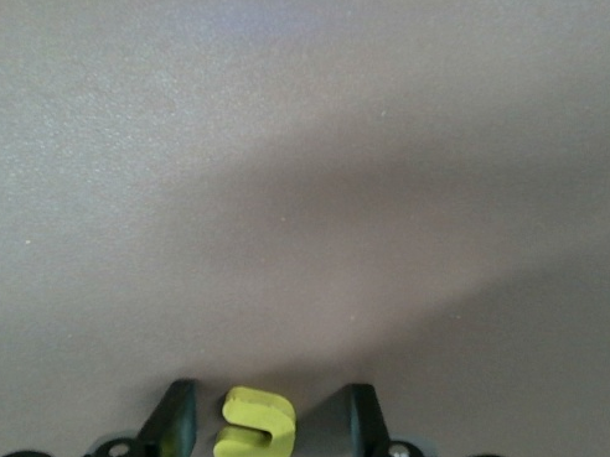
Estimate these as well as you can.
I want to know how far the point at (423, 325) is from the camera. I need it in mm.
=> About 150mm.
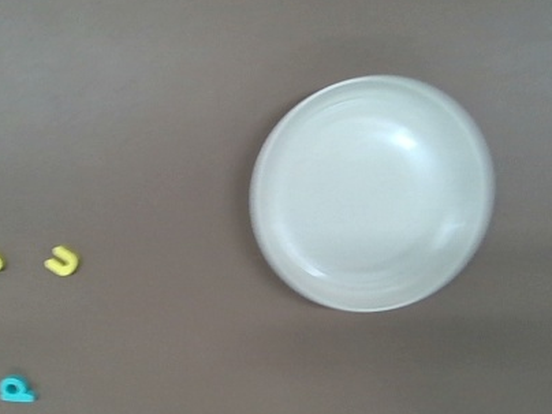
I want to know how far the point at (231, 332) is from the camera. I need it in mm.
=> About 486mm.
